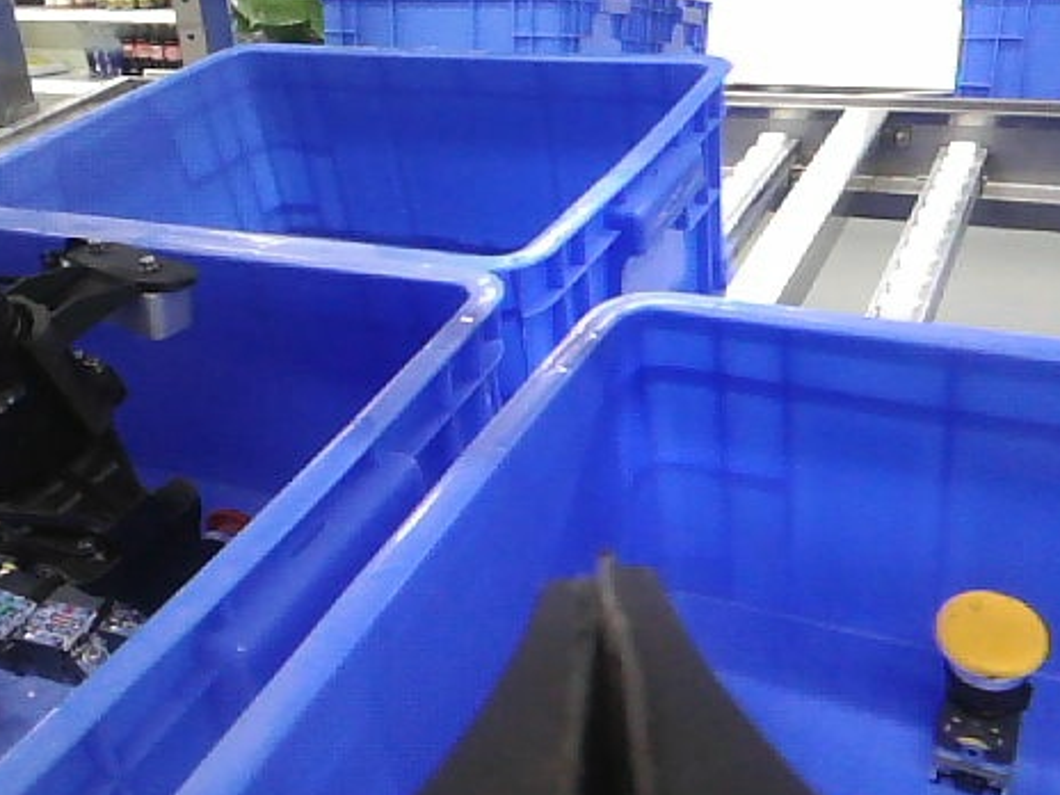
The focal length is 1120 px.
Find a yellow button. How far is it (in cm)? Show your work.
Pixel: (992, 633)
Edge pixels: (937, 633), (1049, 633)
Apparent span = 1049 − 937 = 112 px
Real span ≈ 3.8 cm
Depth = focal length × real span ÷ apparent span = 1120 × 3.8 ÷ 112 = 38.0 cm
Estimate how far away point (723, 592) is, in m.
0.530
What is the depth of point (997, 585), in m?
0.464
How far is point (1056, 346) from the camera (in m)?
0.407
